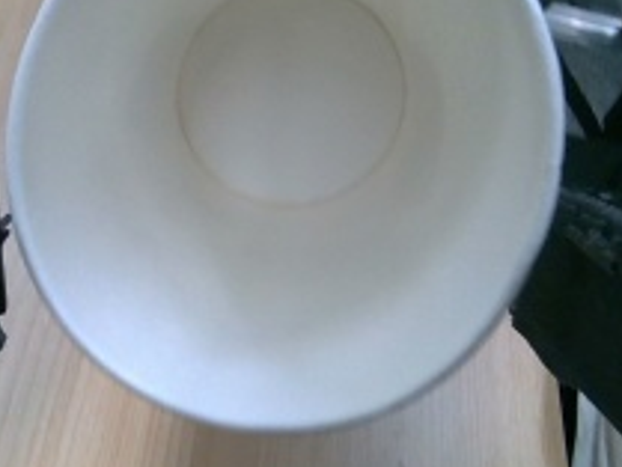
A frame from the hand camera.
Input: Depth comparison between pixel 537,453 and pixel 99,75: which is farther?
Output: pixel 537,453
Input: Quick one: depth of pixel 563,352? Give it in centimetres. Number only.
Output: 9.5
Input: What depth would a depth sensor at the camera report for pixel 96,212? Give it in centimetres. Number only.
Output: 9.3
Input: Compare pixel 346,126 with pixel 605,176: which one is closer to the camera?
Output: pixel 346,126
Input: Distance from pixel 96,212 to pixel 346,126? Give it in centimetres. Number only.
Output: 5.1
Input: Estimate how far from the lens pixel 40,63 is. Give it in centimetres. Number only.
Output: 7.7
Input: Between pixel 605,176 and pixel 99,75, what's the distance? Give it in centimetres. Number only.
Output: 32.0
